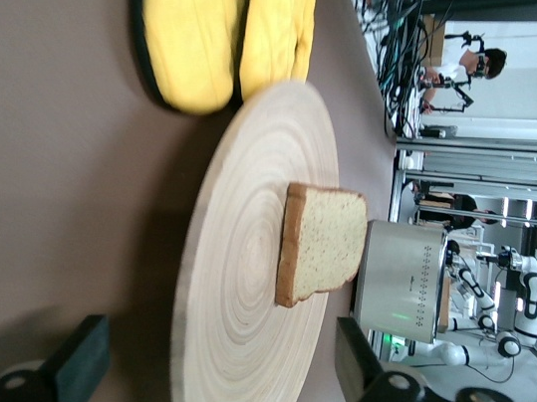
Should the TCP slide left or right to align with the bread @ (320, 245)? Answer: Right
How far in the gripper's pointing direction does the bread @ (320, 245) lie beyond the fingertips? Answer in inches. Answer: 7.3 in
